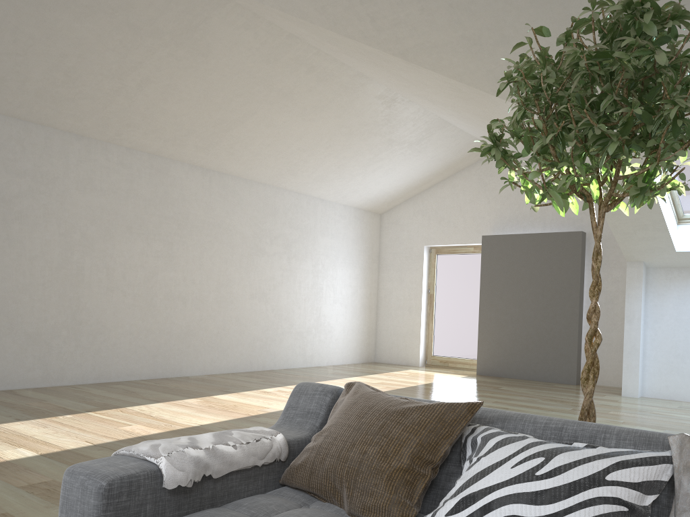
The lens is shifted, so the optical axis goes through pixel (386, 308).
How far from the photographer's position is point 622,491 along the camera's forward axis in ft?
4.27

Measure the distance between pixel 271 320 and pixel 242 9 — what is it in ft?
15.1

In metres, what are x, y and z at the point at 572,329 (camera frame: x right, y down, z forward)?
(2.71, 0.31, 8.72)

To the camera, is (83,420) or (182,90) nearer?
(83,420)

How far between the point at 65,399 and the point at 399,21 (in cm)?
455

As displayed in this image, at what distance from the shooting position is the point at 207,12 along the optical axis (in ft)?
17.7

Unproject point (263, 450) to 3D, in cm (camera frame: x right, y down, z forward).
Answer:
(-37, 43, 179)

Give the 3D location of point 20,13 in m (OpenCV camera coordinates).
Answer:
(-2.99, -2.42, 4.90)

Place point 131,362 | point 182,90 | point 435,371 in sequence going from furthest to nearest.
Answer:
1. point 435,371
2. point 131,362
3. point 182,90

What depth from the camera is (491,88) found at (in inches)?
209

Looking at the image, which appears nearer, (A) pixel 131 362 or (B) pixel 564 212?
(B) pixel 564 212

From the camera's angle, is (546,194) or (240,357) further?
(240,357)

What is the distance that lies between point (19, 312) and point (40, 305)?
0.22 metres

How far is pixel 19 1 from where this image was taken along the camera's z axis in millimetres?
4786

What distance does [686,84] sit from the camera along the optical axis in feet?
5.37

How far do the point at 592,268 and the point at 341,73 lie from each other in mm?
5533

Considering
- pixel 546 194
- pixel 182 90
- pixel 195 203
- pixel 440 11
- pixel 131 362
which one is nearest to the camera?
pixel 546 194

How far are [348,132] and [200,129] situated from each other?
1.97 meters

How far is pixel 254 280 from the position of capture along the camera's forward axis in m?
8.73

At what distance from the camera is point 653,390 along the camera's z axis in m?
7.56

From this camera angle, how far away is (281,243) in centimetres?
915

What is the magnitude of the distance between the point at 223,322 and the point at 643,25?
7.35 m

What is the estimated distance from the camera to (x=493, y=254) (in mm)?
9492
